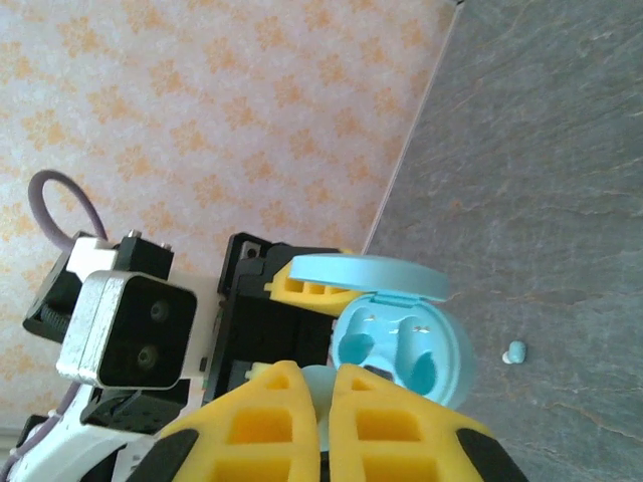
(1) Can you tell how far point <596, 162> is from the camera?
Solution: 390 mm
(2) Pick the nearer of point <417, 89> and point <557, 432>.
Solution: point <557, 432>
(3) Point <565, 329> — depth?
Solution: 365 mm
